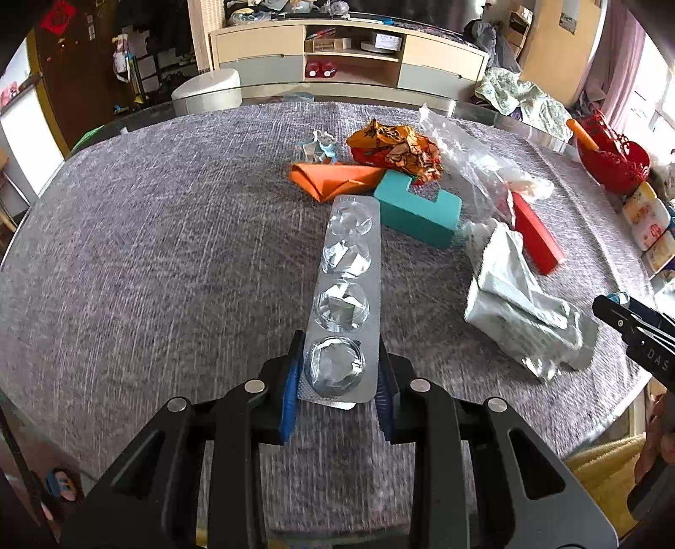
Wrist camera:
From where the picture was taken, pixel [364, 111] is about 0.278 metres away.
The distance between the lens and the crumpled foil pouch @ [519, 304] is 0.115 metres.
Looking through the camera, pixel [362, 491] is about 0.090 metres away.
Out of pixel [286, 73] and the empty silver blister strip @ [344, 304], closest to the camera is the empty silver blister strip @ [344, 304].
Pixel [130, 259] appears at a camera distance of 0.147 metres.
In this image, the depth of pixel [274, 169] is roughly 0.202 metres.
